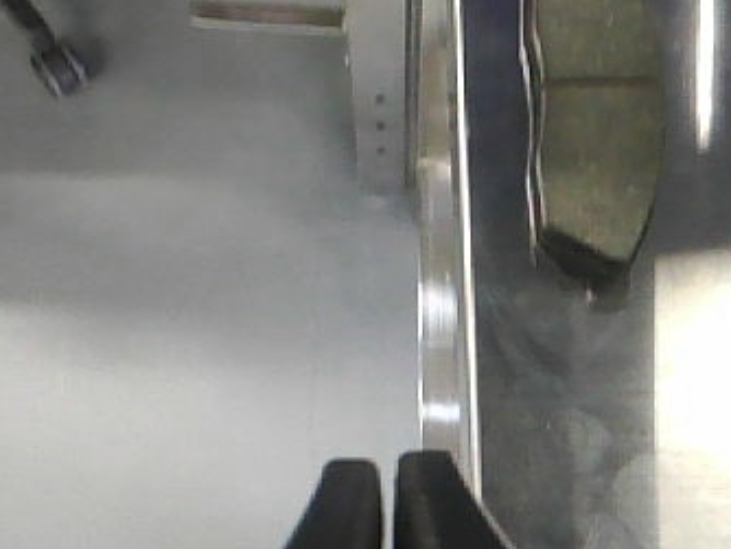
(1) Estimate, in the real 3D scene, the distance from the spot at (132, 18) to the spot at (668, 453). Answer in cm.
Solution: 116.3 cm
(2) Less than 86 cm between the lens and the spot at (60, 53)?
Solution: Nope
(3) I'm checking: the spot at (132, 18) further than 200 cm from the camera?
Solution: Nope
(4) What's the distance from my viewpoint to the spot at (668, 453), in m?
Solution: 0.269 m
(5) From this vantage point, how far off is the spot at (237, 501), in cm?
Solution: 108.9 cm
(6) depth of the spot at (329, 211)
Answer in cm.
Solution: 120.7 cm
